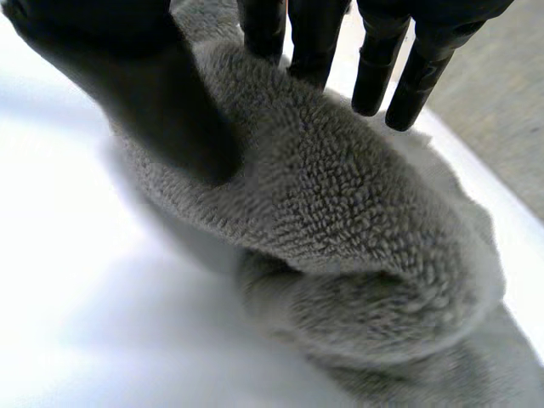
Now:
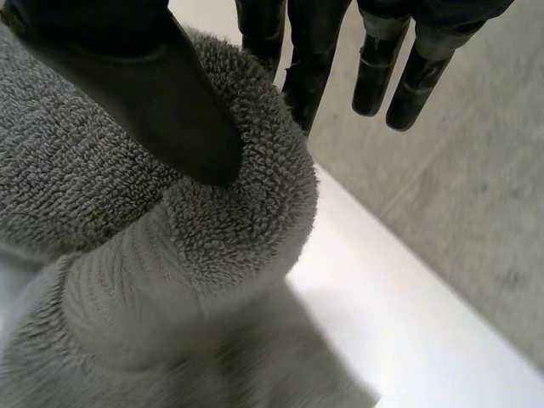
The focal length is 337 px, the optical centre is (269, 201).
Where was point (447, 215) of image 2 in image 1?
out of view
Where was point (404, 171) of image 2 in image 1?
out of view
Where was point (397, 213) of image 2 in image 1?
out of view
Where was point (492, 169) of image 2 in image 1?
out of view
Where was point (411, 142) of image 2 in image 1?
out of view
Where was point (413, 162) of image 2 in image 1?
out of view
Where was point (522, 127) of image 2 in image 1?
out of view
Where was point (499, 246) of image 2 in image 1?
out of view
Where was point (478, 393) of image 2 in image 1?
out of view
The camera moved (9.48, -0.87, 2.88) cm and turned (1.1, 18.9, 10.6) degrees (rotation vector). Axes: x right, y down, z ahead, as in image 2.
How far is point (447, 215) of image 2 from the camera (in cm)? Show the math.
Match in image 1: out of view, so can't triangulate
Estimated depth ~ 53.8 cm
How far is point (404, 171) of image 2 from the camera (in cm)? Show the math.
Match in image 1: out of view, so can't triangulate
Estimated depth ~ 59.2 cm
